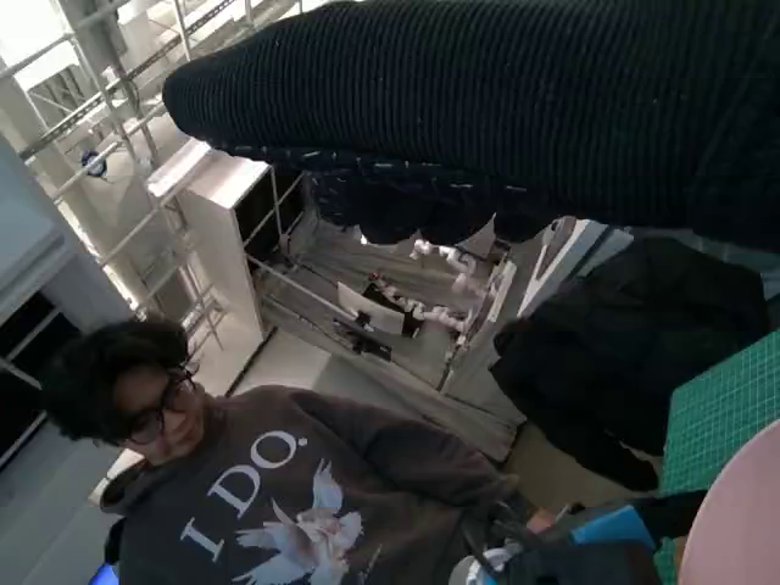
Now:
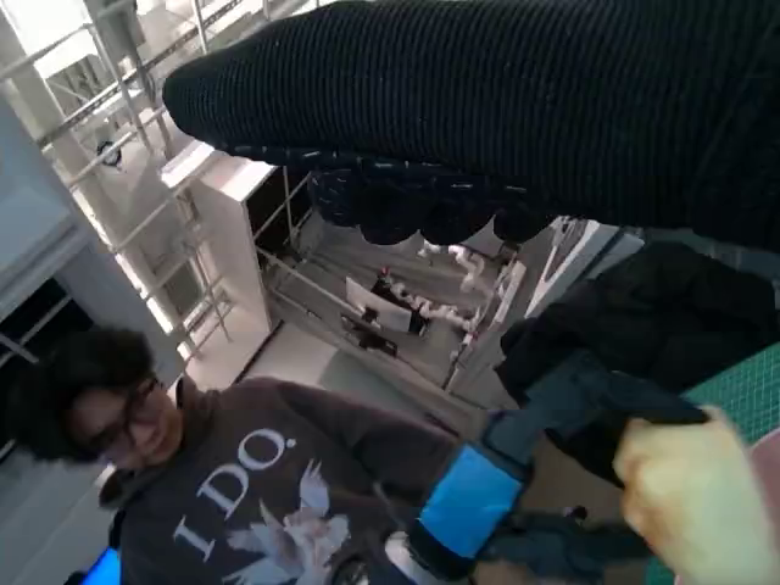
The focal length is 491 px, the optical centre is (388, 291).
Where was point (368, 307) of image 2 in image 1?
[361, 311]
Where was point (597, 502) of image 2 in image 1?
[594, 498]
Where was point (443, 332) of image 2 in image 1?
[436, 333]
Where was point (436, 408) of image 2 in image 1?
[432, 410]
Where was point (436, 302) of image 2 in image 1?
[429, 304]
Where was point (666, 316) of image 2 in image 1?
[657, 311]
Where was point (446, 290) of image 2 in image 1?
[438, 292]
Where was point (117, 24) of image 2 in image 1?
[98, 34]
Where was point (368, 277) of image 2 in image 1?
[360, 281]
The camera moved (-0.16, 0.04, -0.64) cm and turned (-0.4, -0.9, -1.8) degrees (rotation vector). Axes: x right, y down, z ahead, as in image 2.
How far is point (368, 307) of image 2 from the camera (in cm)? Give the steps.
Same point in image 1: (361, 311)
Lens distortion: small
With the camera's turn undone = (361, 311) rotated by (0.4, 0.9, 1.8) degrees = (368, 307)
Disparity in x = 368 − 368 = 0 px, too small to triangulate
Depth ≈ 440.9 cm
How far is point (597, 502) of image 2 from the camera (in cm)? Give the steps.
Same point in image 1: (594, 498)
Lens distortion: small
With the camera's turn undone = (594, 498) rotated by (0.4, 0.9, 1.8) degrees = (596, 502)
Disparity in x = 596 − 597 = -1 px, too small to triangulate
Depth ≈ 266.8 cm
